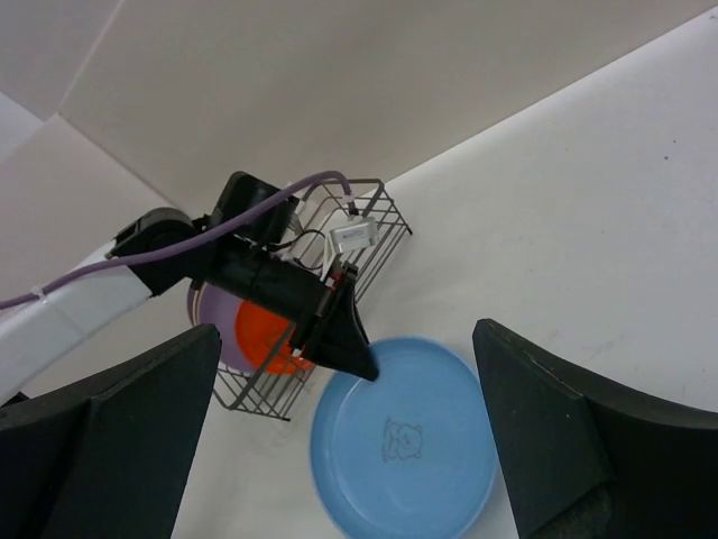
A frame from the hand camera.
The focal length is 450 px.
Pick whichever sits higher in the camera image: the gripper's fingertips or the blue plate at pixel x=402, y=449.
The gripper's fingertips are higher in the camera image.

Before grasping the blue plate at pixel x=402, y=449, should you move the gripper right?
yes

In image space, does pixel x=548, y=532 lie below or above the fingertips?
Pixel x=548, y=532 appears below the fingertips in the picture.

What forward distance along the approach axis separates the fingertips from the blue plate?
Estimated 69 mm.

